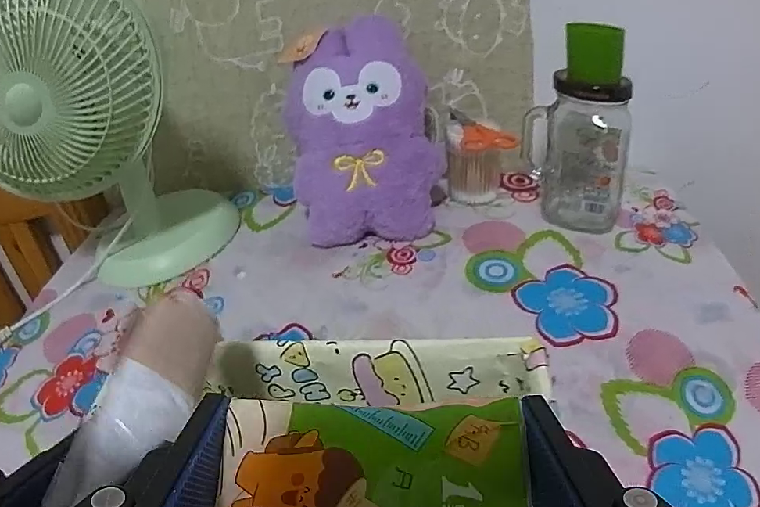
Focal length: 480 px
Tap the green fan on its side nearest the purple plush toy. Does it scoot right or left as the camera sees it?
left
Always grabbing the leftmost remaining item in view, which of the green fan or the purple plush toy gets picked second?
the purple plush toy
